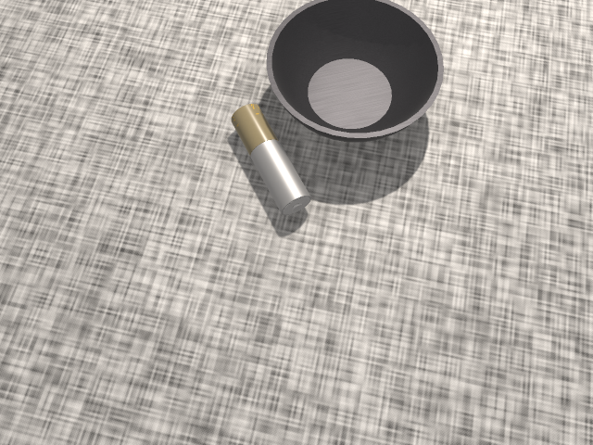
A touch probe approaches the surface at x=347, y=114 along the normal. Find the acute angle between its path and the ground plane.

approximately 90 deg

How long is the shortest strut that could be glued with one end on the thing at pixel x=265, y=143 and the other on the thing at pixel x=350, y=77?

approximately 0.5in

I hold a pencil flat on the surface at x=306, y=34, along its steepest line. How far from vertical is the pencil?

approximately 31 deg

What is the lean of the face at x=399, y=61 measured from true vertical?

approximately 43 deg

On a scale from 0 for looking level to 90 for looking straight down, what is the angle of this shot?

approximately 68 deg

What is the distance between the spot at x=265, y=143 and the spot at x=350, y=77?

approximately 3.0in

